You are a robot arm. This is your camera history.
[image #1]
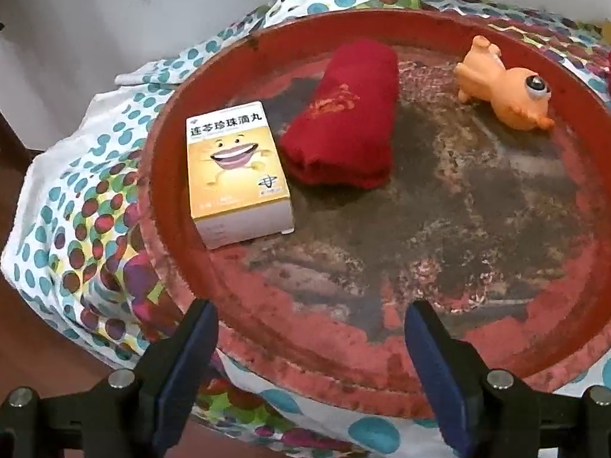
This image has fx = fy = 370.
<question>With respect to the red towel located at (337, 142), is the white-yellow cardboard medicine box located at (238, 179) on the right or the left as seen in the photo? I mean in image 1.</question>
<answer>Left</answer>
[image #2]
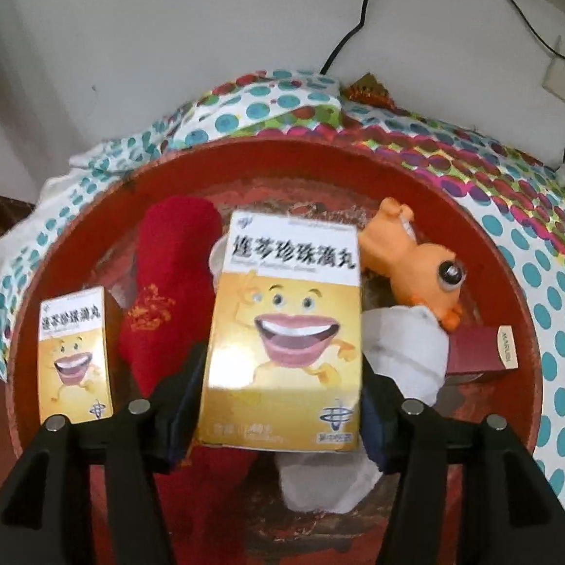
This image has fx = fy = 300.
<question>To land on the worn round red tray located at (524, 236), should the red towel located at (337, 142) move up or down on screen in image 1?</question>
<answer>Down</answer>
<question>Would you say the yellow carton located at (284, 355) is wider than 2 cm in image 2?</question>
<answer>Yes</answer>
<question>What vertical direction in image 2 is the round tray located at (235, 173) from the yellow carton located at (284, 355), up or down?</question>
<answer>Up</answer>
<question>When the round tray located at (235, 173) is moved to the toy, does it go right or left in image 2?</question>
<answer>Right</answer>
